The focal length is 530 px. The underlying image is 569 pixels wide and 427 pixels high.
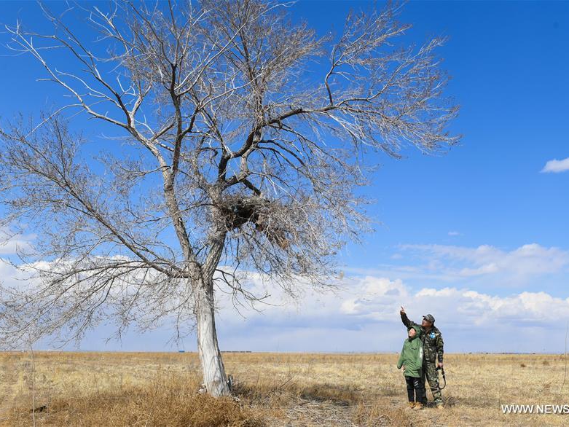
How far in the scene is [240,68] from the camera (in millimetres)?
11002

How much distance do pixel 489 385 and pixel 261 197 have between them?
12.0 meters

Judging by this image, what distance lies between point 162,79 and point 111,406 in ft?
20.3

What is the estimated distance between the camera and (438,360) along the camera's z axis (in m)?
11.4

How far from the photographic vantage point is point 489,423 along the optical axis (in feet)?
33.5

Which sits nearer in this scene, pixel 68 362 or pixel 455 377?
pixel 455 377

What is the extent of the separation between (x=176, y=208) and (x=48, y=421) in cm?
473

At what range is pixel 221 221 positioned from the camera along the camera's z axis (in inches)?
415

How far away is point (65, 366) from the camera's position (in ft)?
94.9

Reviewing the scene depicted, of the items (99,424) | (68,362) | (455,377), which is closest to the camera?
(99,424)

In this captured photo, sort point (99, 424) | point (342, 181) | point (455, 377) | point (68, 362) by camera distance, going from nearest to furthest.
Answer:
point (99, 424) < point (342, 181) < point (455, 377) < point (68, 362)

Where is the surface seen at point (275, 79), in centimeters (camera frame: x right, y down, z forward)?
(-19, -274, 1085)

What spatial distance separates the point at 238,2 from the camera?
33.6 feet

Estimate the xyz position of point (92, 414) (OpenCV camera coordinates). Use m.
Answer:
(-3.44, 3.60, 9.49)

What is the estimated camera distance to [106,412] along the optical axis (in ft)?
29.8

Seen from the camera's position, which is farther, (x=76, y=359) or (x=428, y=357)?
(x=76, y=359)

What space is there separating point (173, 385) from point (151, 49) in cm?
655

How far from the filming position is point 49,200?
995 cm

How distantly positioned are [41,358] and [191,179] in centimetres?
3691

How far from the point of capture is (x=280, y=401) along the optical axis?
11.0 metres

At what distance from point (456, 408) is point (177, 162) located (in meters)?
8.01

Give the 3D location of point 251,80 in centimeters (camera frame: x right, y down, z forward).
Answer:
(-65, -265, 1056)

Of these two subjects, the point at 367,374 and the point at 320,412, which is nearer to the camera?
the point at 320,412
